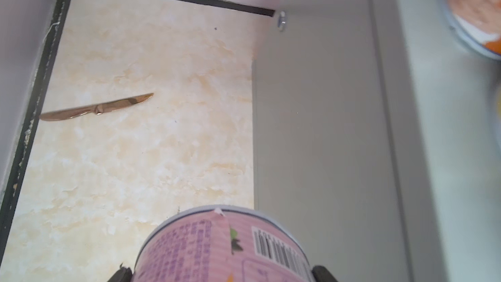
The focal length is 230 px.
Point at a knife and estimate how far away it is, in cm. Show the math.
Pixel: (103, 108)
Edge pixels: (40, 119), (146, 99)
Apparent size = sqrt((146 - 40)^2 + (119 - 99)^2) = 108 px
Physical size: about 20.4 cm
Distance = focal length * physical size / apparent size = 230 * 20.4 / 108 = 43.4 cm
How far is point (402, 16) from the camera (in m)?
0.136
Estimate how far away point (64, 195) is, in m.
0.417
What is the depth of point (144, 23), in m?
0.510
